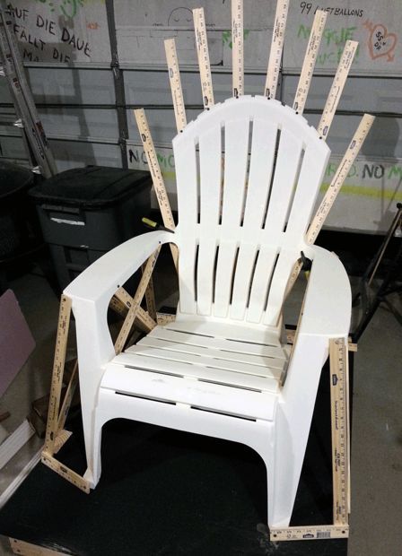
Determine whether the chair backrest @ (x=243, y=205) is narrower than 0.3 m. No.
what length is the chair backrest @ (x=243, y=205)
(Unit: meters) ~0.8 m.
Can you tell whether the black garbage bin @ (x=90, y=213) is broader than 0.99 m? No.
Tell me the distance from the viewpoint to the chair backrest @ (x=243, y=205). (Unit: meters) ~2.1 m.
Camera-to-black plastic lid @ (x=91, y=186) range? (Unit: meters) ~2.5 m.
